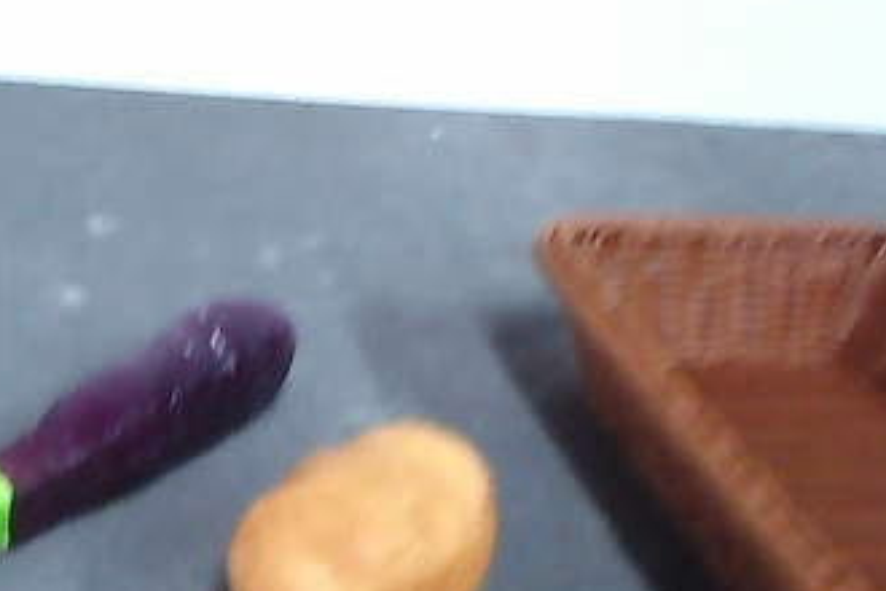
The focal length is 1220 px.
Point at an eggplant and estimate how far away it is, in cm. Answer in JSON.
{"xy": [151, 412], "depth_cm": 40.2}
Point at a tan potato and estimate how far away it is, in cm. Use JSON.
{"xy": [371, 541], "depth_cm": 32.2}
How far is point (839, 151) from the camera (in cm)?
81.7
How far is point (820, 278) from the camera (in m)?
0.52
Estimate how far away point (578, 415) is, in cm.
49.5
